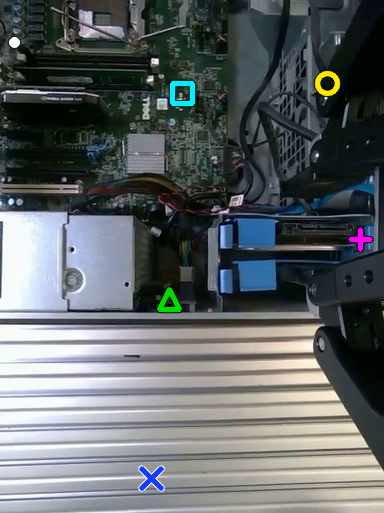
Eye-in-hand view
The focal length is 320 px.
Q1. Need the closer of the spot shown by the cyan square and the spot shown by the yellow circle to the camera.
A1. The spot shown by the yellow circle.

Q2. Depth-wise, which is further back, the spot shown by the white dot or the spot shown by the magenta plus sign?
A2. The spot shown by the white dot.

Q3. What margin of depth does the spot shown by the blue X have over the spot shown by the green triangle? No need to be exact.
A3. About 0.12 m.

